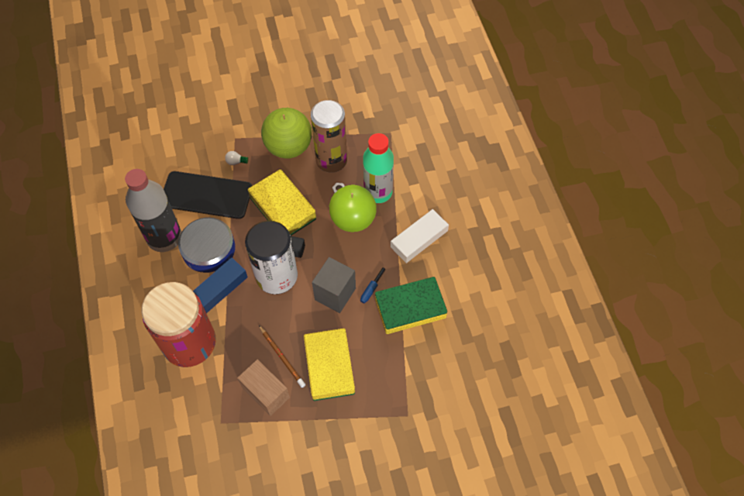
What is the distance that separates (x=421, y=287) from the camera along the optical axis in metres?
1.227

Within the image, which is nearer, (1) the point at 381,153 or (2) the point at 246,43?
(1) the point at 381,153

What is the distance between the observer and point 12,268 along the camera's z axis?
2.211 m

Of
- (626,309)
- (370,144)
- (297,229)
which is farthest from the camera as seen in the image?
(626,309)

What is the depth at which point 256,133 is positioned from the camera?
139.1 centimetres

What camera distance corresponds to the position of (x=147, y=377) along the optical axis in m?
1.187

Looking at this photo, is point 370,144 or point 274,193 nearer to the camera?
point 370,144

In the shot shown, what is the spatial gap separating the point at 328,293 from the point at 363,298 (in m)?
0.069

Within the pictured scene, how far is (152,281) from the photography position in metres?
1.260

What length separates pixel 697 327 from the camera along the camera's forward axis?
2123 mm

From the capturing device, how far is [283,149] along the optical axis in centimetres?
131.4

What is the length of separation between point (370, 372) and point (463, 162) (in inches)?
15.86

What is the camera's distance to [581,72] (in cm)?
252.3

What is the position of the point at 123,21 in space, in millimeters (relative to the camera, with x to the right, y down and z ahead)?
(-466, -425, 1512)

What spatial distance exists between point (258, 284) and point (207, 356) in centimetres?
13.5

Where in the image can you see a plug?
(371, 287)

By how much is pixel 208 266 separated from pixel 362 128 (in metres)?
0.367

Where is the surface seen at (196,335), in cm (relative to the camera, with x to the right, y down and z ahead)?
(-24.3, 12.1, 111.6)
